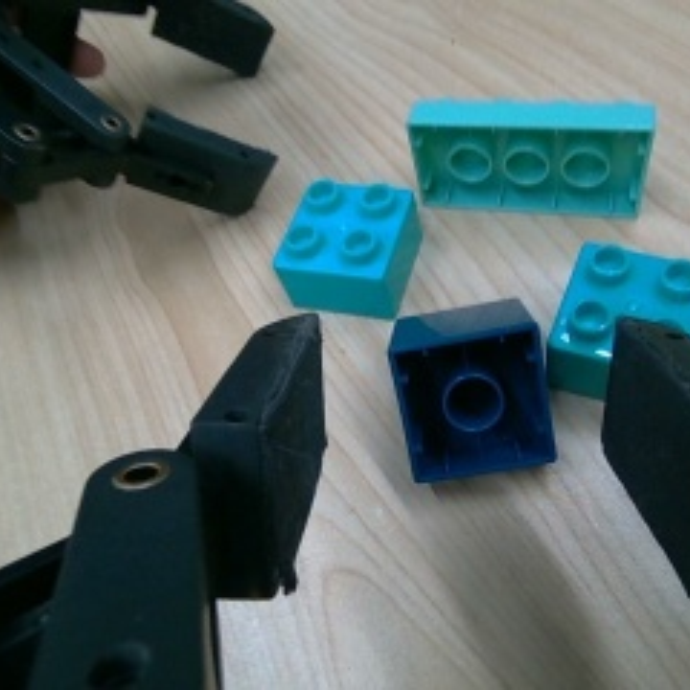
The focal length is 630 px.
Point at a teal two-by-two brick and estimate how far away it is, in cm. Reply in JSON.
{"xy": [349, 248], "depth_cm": 16.2}
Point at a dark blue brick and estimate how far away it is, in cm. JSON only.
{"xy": [472, 406], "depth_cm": 13.8}
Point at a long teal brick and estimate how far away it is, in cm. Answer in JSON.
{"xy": [533, 156], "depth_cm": 17.4}
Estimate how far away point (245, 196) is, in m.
0.196
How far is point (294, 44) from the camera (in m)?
0.255
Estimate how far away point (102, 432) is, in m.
0.169
